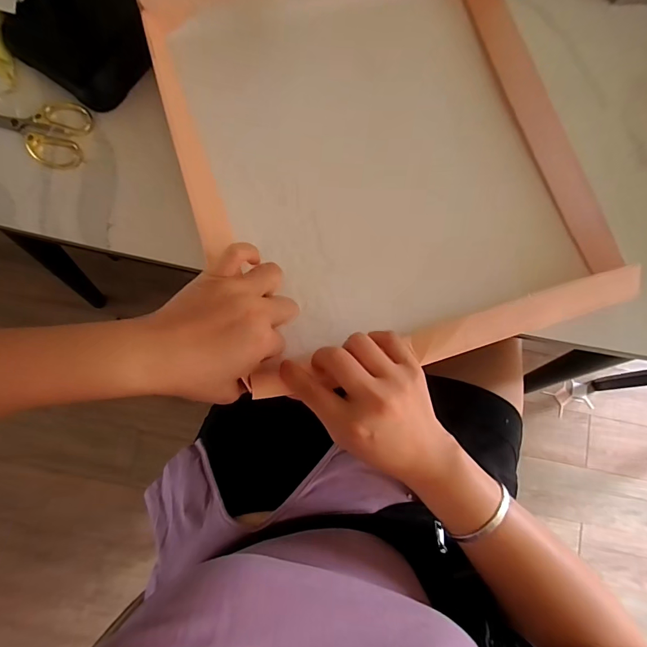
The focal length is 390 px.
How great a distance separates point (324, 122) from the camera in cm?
38.2

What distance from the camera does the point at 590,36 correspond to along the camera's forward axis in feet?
1.406

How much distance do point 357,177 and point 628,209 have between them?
0.877ft

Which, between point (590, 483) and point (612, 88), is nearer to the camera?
point (612, 88)

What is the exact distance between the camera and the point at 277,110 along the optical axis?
375 mm

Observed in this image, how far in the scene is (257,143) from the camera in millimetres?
369

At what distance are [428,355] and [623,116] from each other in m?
0.326

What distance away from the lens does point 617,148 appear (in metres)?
0.407

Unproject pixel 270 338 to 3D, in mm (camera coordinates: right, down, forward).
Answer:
(-41, 13, 296)

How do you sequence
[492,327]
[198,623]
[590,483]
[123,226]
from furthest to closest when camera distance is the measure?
[590,483], [123,226], [492,327], [198,623]

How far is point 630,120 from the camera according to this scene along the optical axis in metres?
0.408

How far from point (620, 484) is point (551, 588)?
92.1cm

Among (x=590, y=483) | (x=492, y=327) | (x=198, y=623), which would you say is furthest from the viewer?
(x=590, y=483)

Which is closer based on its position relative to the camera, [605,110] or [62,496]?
[605,110]

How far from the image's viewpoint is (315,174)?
1.225 feet

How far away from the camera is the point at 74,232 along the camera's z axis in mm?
344

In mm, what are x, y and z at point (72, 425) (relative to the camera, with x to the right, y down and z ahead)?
(-720, 294, 1068)

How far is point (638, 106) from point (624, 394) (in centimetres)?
89.1

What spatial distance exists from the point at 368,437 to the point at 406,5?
1.247ft

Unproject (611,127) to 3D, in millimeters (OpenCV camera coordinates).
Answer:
(285, -193, 411)

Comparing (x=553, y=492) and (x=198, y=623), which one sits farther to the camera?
(x=553, y=492)

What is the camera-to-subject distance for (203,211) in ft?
1.042

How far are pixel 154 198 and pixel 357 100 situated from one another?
217 mm
